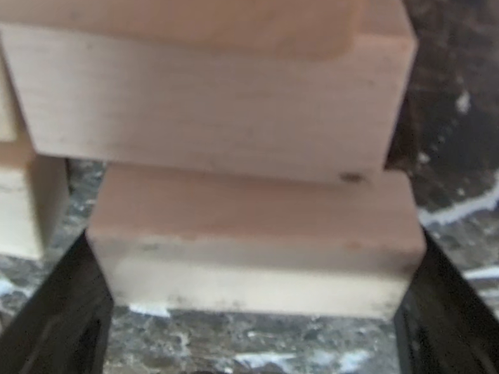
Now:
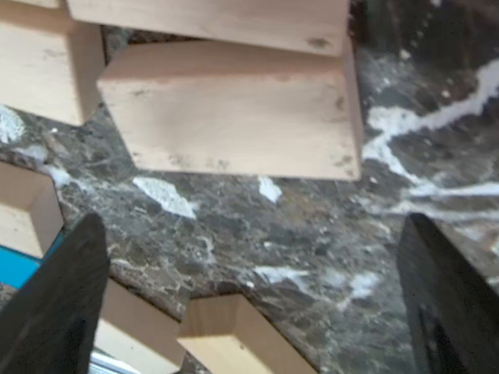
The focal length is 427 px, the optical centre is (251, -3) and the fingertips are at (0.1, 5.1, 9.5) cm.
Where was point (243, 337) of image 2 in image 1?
out of view
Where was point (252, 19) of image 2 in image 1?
[274, 156]
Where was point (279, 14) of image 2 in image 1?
[308, 150]
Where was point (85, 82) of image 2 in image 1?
[46, 210]
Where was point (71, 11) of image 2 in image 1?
[35, 145]
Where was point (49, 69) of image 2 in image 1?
[0, 204]
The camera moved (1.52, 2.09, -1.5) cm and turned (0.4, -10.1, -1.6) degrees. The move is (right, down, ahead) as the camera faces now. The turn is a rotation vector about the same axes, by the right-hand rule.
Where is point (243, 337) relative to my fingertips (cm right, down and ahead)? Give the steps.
Match in image 1: out of view, so can't triangulate
Depth by eye ≈ 15.5 cm
Right of the camera ≈ -0.3 cm
Down from the camera ≈ 11.5 cm
From the fingertips = (right, down, depth) - fingertips = (-0.3, 11.5, 15.5) - (0.1, 5.1, 9.5) = (-0.4, 6.4, 6.0) cm
Between the fingers? no
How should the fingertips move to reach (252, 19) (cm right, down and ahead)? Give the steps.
Match in image 1: (274, 156)
Lens distortion: small
Without the rotation = (274, 156) rotated by (-0.4, 10.1, 1.6) degrees = (346, 165)
Disparity in y = 165 - 19 = 146 px
Pixels from centre = 165 - (-3) = 168 px
Depth = (focal length · move down - pixels from centre · move ahead) / disparity = (427 · 2.09 - 168 · (-1.5)) / 146 = (892.43 - (-252)) / 146 = 1144.43 / 146 = 7.8 cm
Right of the camera = (x - centre x) · depth / focal length = (252 - 251) · 7.8 / 427 = 0.0 cm
Down from the camera = (y - centre y) · depth / focal length = (19 - (-3)) · 7.8 / 427 = 0.4 cm
From the fingertips = (right, down, depth) - fingertips = (0.0, 0.4, 7.8) - (0.1, 5.1, 9.5) = (-0.1, -4.7, -1.7) cm
Between the fingers? no
